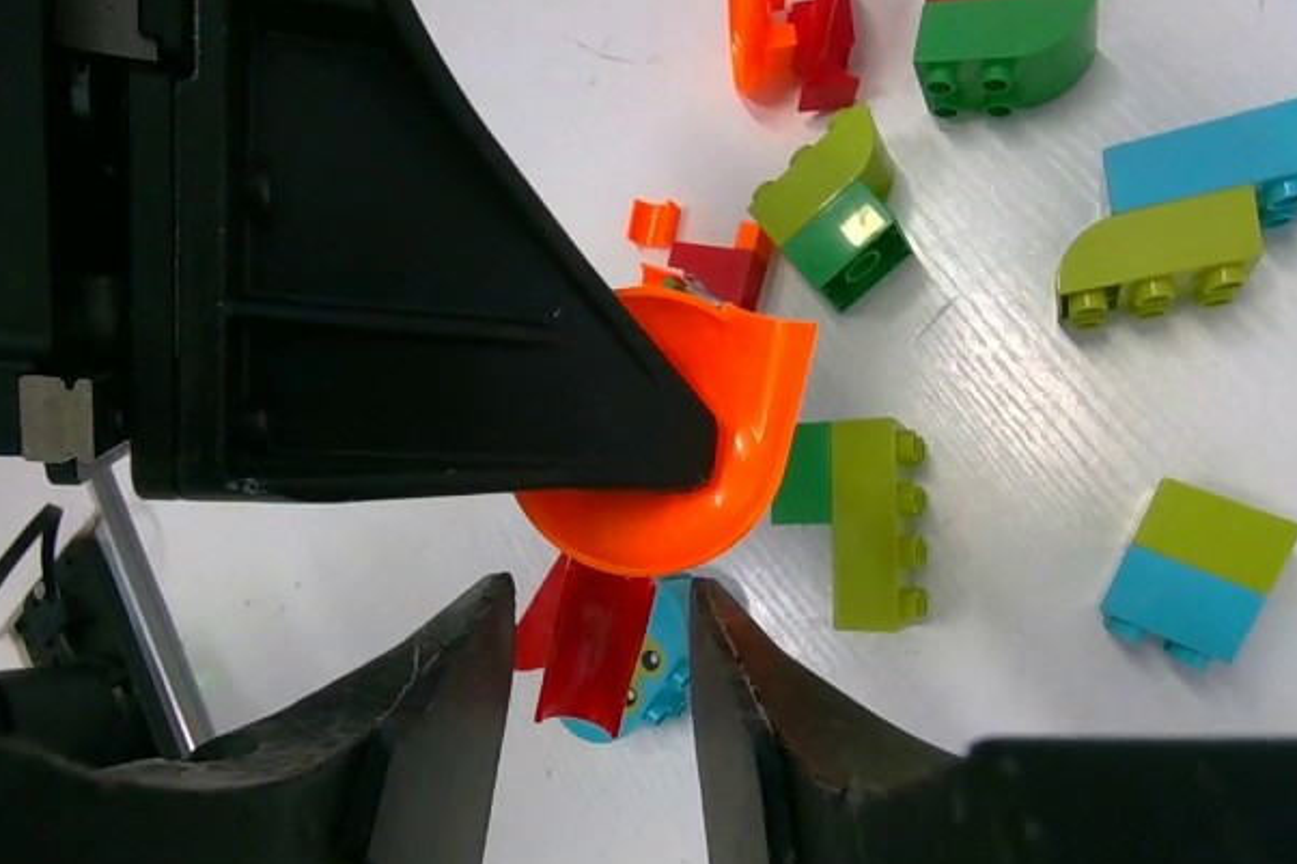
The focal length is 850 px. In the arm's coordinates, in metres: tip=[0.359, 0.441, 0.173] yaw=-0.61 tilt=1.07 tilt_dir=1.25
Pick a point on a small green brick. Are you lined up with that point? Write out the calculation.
Small green brick: pixel (1194, 526)
Going straight down, the gripper lands at: (603, 596)
Gap right in the image ≈ 0.102 m
Gap up in the image ≈ 0.016 m
Image right, in the arm's axes = (cos(yaw), sin(yaw)) = (cos(-0.61), sin(-0.61)) = (0.820, -0.573)
Image up, in the arm's axes = (-sin(yaw), cos(yaw)) = (0.573, 0.820)
Move = gap right * image right + gap up * image up = 0.102 * (0.820, -0.573) + 0.016 * (0.573, 0.820) = (0.093, -0.045) m
Goal = tip + move = (0.359, 0.441) + (0.093, -0.045) = (0.452, 0.396) m
Distance to move = sqrt(0.093^2 + (-0.045)^2) = 0.103 m
Lined up (within 0.02 m)? 0.103 >= 0.02, so no
